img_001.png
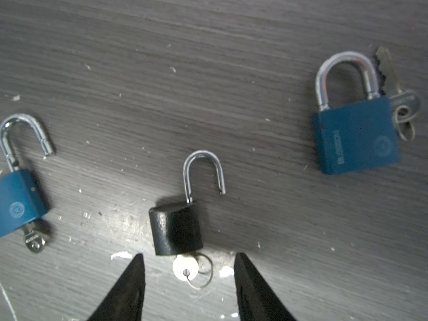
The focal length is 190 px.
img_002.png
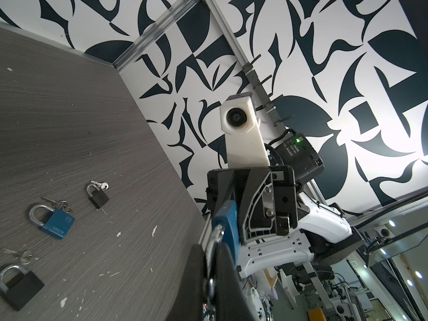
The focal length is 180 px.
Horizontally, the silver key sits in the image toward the left.
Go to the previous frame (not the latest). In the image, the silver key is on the right.
